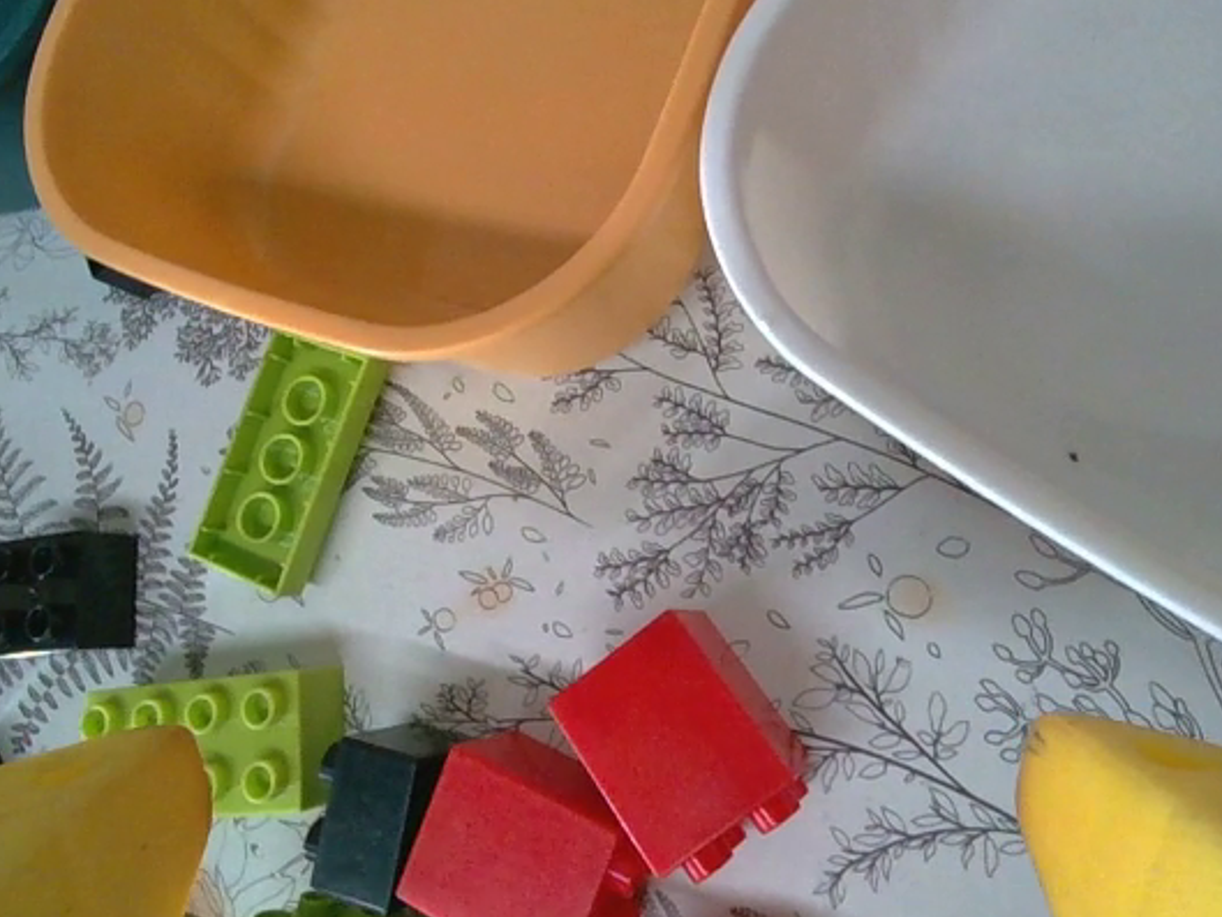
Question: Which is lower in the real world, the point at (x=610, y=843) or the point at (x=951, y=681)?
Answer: the point at (x=951, y=681)

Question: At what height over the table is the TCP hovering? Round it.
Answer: ~11 cm

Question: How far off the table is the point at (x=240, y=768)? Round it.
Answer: ~2 cm

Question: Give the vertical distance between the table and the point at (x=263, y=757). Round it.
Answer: ~2 cm

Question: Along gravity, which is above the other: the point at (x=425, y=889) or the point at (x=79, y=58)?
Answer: the point at (x=79, y=58)

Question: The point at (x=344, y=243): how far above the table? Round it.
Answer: ~0 cm

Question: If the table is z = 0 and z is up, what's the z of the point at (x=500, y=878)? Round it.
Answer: ~3 cm

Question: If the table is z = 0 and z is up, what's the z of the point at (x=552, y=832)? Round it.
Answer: ~3 cm

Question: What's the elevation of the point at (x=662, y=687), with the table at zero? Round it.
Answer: ~3 cm

